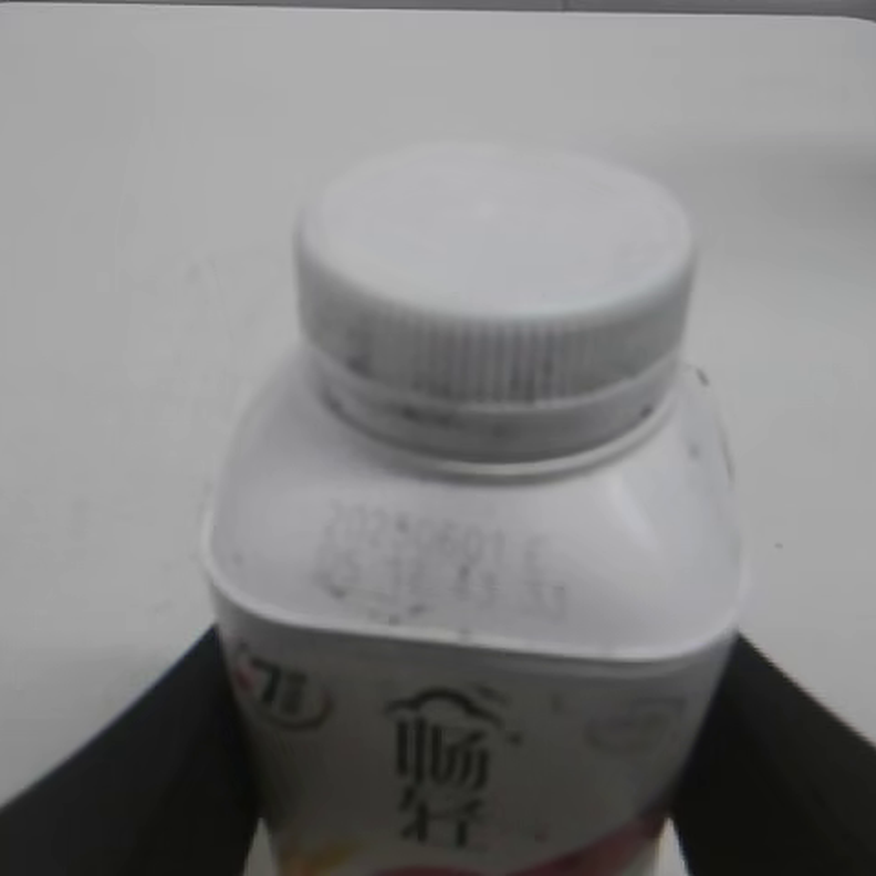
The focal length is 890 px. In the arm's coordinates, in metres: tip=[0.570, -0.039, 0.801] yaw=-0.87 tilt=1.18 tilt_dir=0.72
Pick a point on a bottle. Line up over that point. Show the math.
Bottle: at (477, 619)
Spot straight below the gripper: (467, 673)
Gap right in the image ~ 0.002 m
Gap up in the image ~ -0.020 m (measured parallel to the ground, though from here the point appears above the landing spot)
Image right, in the arm's axes = (cos(yaw), sin(yaw)) = (cos(-0.87), sin(-0.87)) = (0.645, -0.764)
Image up, in the arm's axes = (-sin(yaw), cos(yaw)) = (0.764, 0.645)
Move = gap right * image right + gap up * image up = 0.002 * (0.645, -0.764) + (-0.020) * (0.764, 0.645) = (-0.014, -0.014) m
New position = tip + move = (0.570, -0.039) + (-0.014, -0.014) = (0.556, -0.053) m
Distance to move = sqrt((-0.014)**2 + (-0.014)**2) = 0.01980 m
Lined up already (within 0.02 m)? 0.01980 < 0.02, so yes
